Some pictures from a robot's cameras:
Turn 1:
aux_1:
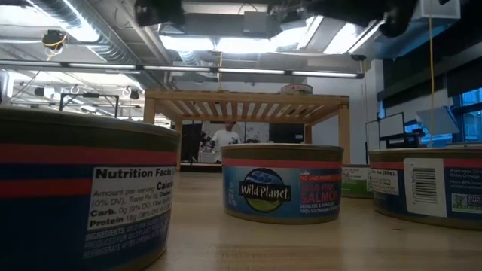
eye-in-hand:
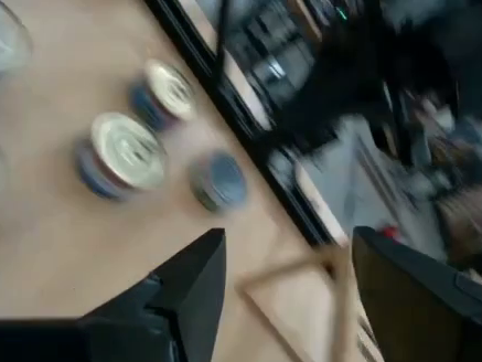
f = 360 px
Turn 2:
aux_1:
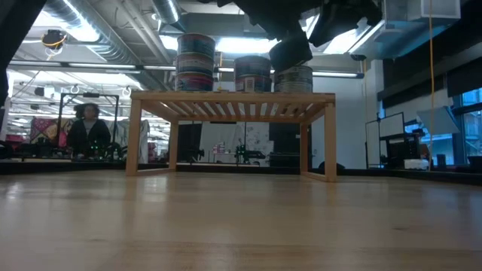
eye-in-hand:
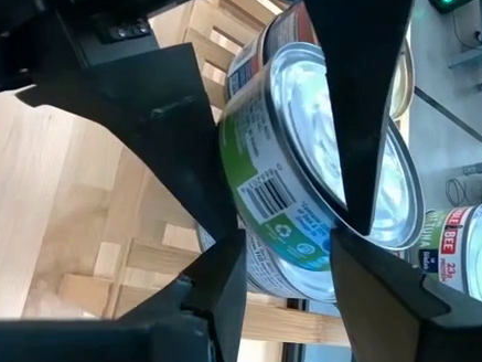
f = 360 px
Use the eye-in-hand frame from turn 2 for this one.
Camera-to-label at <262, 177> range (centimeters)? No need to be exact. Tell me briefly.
12 centimeters.
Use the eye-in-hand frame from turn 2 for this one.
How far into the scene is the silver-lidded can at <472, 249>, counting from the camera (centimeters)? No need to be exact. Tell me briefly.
Roughly 20 centimeters.
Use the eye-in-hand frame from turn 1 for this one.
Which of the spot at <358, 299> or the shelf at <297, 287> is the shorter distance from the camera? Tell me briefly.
The spot at <358, 299> sits closer.
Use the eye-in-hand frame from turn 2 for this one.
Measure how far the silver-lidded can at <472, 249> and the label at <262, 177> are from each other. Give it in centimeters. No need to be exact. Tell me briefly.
Approximately 16 centimeters.
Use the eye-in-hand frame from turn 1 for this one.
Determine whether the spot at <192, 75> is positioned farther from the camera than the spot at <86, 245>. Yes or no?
Yes.
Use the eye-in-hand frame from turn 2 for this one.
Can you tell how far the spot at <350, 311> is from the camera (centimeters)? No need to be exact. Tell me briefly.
It's roughly 9 centimeters from the lens.
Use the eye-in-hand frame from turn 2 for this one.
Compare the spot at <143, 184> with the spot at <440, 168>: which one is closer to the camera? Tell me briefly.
The spot at <143, 184> is nearer the lens.
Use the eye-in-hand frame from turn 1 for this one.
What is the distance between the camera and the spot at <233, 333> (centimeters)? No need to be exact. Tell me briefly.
Its depth is about 43 centimeters.
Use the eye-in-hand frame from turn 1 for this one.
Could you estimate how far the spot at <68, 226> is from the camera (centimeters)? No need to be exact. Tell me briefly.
It's roughly 33 centimeters from the lens.
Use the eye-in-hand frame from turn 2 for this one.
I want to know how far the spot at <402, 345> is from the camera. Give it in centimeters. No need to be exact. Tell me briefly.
Estimated at 6 centimeters.
